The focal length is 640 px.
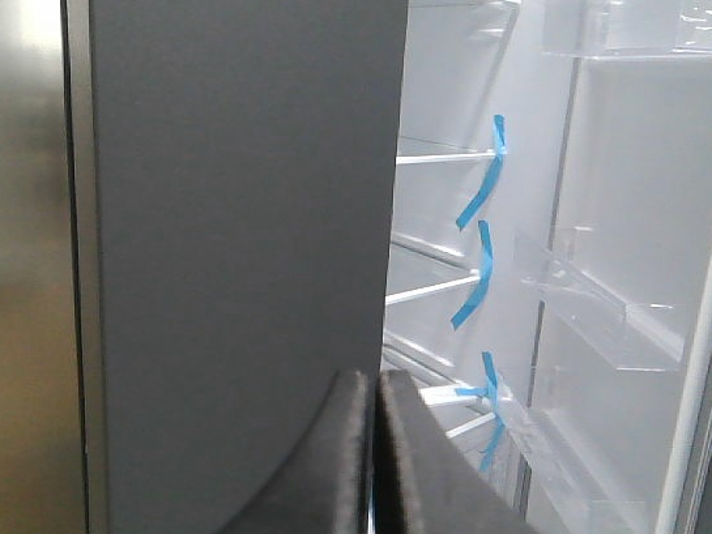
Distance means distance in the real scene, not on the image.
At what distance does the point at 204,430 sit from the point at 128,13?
0.358m

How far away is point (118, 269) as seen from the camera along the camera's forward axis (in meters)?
0.505

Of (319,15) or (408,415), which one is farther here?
(319,15)

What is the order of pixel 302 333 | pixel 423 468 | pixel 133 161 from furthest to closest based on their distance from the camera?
1. pixel 302 333
2. pixel 133 161
3. pixel 423 468

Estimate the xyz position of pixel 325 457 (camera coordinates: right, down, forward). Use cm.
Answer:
(-0.4, 2.4, 8.4)

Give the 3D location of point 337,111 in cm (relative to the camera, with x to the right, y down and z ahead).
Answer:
(-1.6, -14.0, 57.4)

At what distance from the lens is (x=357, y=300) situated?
2.171 ft

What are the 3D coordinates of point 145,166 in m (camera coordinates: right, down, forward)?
(-0.160, -0.077, 0.493)

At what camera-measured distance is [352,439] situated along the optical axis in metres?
0.089

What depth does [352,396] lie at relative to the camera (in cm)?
10.1

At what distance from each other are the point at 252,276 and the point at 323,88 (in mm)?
178

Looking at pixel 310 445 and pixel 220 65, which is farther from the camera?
pixel 220 65

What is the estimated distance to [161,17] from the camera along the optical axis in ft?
1.528

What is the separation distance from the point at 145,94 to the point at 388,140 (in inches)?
9.09

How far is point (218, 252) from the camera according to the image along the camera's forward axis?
556 millimetres

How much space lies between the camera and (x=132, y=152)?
484mm

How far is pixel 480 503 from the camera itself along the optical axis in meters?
0.074

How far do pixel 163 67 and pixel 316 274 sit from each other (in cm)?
23.6

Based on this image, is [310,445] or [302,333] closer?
[310,445]

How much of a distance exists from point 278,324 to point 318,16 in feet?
0.919

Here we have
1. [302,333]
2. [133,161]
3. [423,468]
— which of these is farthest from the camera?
[302,333]

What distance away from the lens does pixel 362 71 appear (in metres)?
0.572

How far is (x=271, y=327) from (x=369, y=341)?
0.401ft
